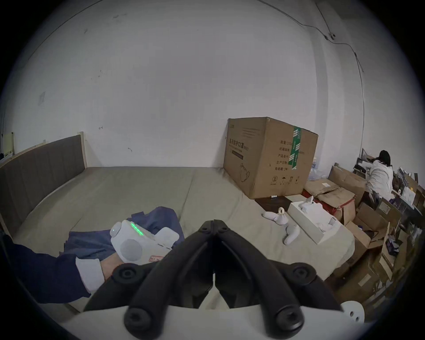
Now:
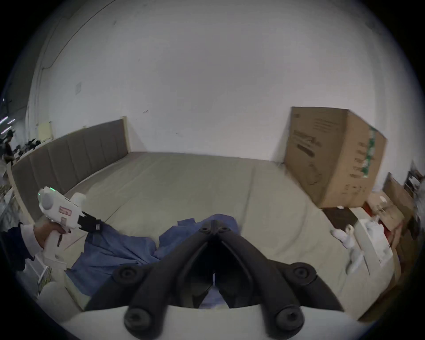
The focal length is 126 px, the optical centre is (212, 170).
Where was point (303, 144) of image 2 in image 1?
[236, 150]
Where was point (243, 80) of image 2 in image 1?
[184, 99]
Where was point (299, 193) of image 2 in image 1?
[233, 189]
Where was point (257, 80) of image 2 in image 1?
[197, 98]
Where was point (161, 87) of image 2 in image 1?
[115, 105]
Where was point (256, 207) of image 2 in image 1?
[193, 202]
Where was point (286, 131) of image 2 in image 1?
[223, 140]
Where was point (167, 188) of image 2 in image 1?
[121, 195]
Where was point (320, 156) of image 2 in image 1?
[248, 158]
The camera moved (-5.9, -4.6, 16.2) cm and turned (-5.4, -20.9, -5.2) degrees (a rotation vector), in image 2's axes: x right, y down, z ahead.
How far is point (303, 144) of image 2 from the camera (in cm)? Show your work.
Same point in image 1: (236, 150)
Lens distortion: too large to triangulate
Depth by eye ≈ 70.5 cm
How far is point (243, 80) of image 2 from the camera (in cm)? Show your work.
Same point in image 1: (184, 99)
Lens distortion: too large to triangulate
Depth by eye ≈ 78.2 cm
